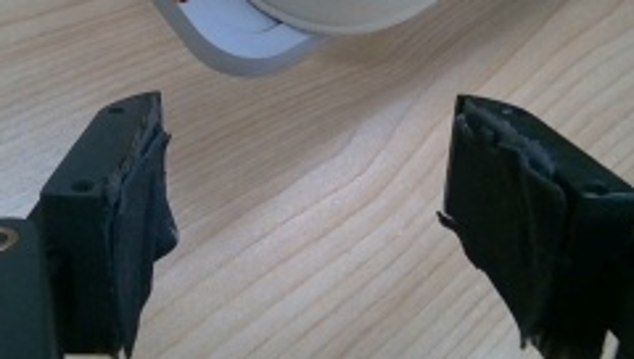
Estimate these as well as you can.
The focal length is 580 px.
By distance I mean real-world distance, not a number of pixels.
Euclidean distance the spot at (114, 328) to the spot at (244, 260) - 9.3 cm
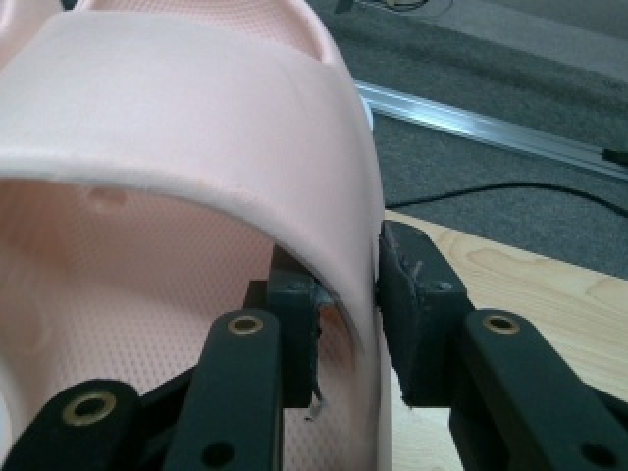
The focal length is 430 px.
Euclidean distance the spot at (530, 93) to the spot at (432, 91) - 29.0 cm
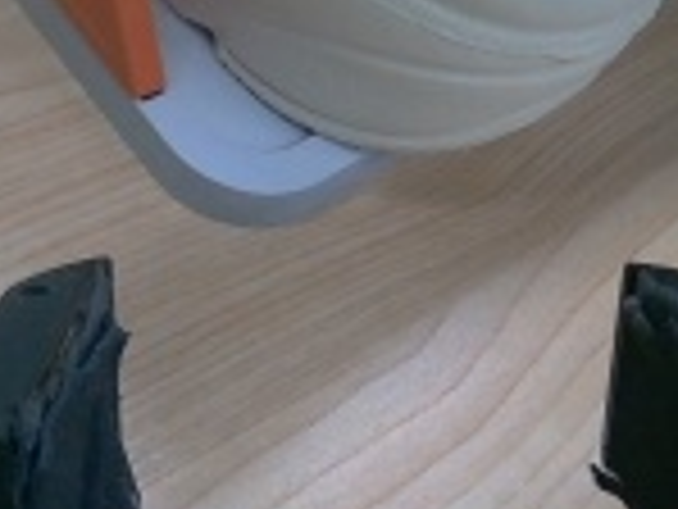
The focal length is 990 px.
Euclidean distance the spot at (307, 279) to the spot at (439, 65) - 4.8 cm
